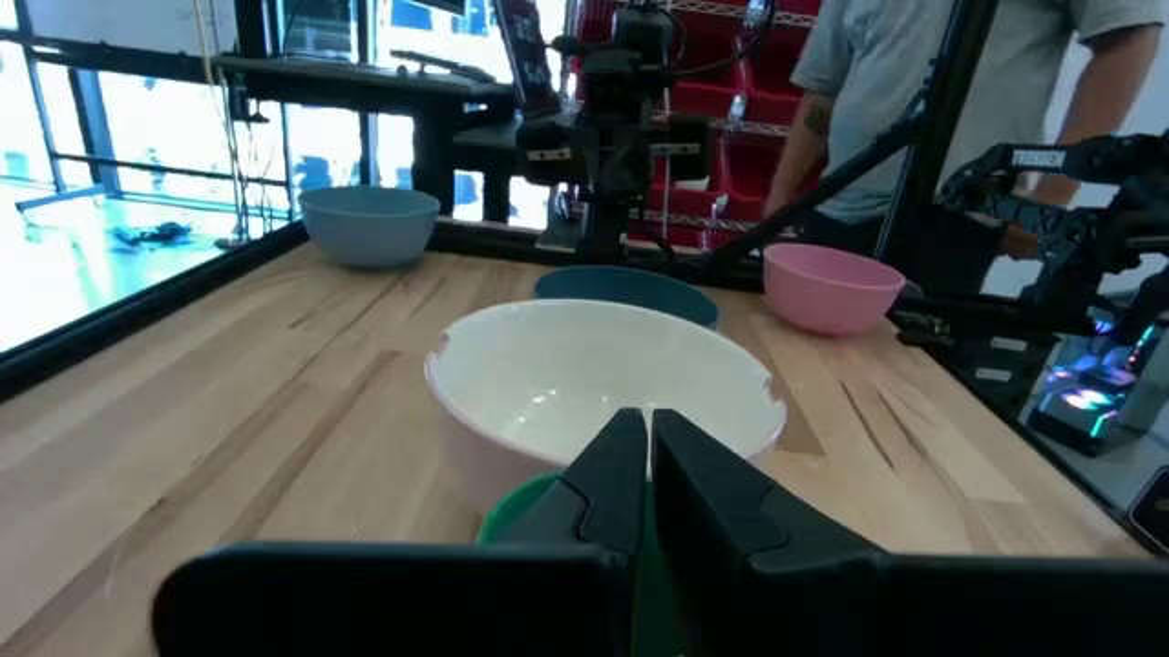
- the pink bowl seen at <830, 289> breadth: 0.131 m
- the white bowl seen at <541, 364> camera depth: 0.373 m
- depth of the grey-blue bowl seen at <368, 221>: 0.608 m
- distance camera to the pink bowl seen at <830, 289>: 0.598 m
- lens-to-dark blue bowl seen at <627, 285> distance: 0.579 m
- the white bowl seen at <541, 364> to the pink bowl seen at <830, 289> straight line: 0.360 m
